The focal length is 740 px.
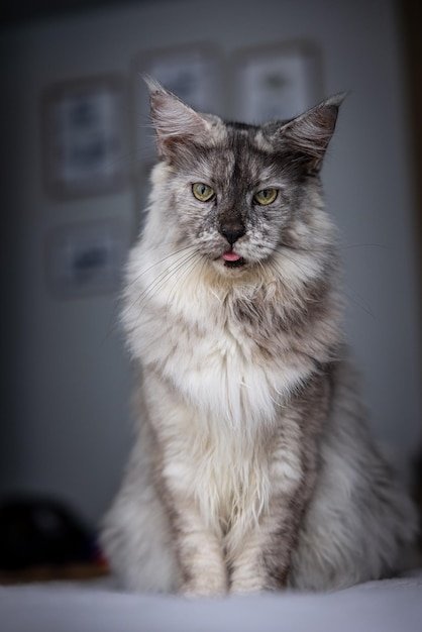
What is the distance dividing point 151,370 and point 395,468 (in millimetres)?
707

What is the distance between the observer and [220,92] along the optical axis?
369 cm

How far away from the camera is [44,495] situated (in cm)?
357

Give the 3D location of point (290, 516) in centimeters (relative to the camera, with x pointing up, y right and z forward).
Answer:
(-38, 15, 143)

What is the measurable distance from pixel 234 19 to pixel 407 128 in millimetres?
1046

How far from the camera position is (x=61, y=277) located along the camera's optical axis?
3.72m

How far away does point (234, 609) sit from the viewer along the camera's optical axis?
105 centimetres

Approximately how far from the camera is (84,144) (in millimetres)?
3805

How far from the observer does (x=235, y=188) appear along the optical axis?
4.58 feet

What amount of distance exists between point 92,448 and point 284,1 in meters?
2.38

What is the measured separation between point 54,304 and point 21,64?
4.26 feet

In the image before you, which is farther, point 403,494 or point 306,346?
point 403,494

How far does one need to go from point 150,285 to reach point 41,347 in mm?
2315

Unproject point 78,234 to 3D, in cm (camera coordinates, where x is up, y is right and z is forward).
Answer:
(41, -66, 372)

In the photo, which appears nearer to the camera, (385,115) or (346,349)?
(346,349)

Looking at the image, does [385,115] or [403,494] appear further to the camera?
[385,115]

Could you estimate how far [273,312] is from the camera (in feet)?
4.77

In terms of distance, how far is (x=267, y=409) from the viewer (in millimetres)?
1398

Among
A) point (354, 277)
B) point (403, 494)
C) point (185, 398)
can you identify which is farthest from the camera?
point (354, 277)

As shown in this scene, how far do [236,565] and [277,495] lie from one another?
0.16 meters

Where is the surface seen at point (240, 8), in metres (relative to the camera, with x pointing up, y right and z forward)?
(1.53, 0.15, 3.70)

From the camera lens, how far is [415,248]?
10.9 ft

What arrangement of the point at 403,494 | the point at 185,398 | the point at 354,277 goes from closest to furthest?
1. the point at 185,398
2. the point at 403,494
3. the point at 354,277
